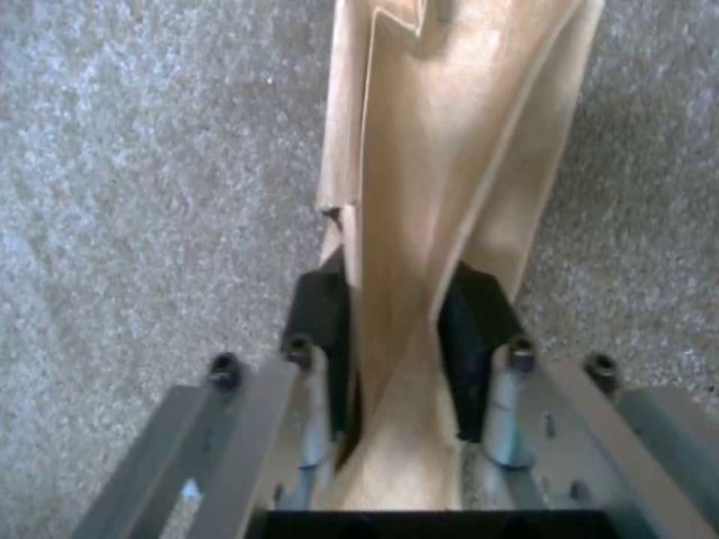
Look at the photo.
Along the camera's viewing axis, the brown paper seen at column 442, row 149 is 13 centimeters out.
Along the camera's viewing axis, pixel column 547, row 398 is 7 centimeters out.
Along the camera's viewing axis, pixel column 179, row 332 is 17 centimeters out.
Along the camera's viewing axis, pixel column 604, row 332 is 13 centimeters out.
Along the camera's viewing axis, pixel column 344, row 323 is 10 centimeters out.
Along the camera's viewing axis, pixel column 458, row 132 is 13 centimeters out.
